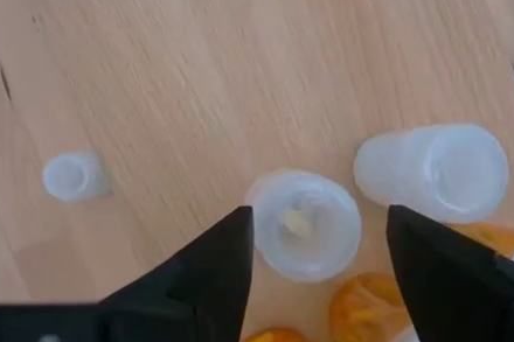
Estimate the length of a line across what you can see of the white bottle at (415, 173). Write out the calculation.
Physical span ~ 6.0 cm
Opposite edges: (354, 173), (508, 173)
Span in pixels = 508 - 354 = 154 px
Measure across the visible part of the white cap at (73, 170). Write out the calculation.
Physical span ~ 3.0 cm
Opposite edges: (71, 153), (79, 200)
Span in pixels = sqrt((79 - 71)**2 + (200 - 153)**2) = 48 px
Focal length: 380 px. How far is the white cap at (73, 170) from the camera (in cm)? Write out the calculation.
Distance from the camera = focal length * physical span / span in pixels = 380 * 3.0 / 48 = 23.8 cm
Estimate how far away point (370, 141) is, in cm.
16.3
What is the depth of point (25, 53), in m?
0.287
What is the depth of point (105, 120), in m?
0.156
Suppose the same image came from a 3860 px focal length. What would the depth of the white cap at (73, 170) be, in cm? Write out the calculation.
Distance from the camera = focal length * physical span / span in pixels = 3860 * 3.0 / 48 = 241.2 cm
